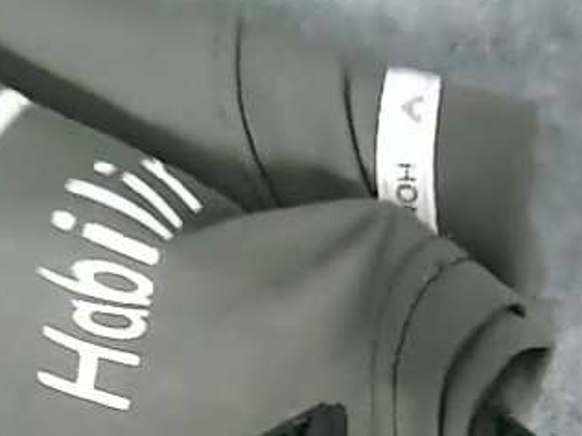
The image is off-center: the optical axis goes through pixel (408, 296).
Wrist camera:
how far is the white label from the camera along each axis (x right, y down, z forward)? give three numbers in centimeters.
0.0, -2.9, 15.0
